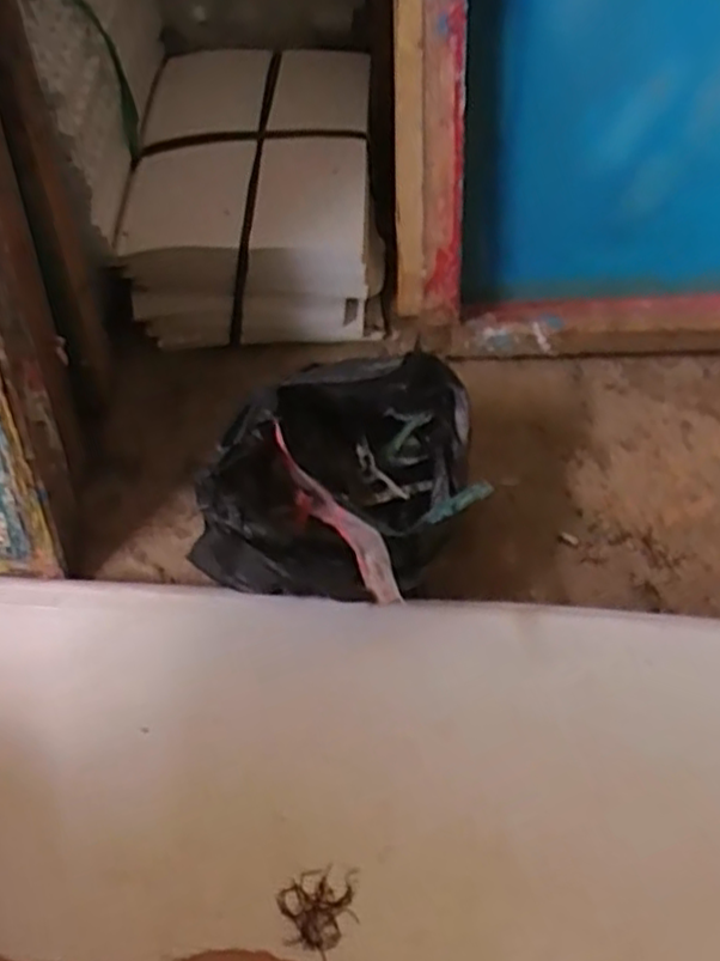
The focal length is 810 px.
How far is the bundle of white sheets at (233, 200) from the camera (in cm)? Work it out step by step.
Opposite edges: (249, 50), (249, 345)
Actual size: about 26.8 cm
Apparent size = 345 - 50 = 295 px
Depth = focal length * actual size / apparent size = 810 * 26.8 / 295 = 73.6 cm
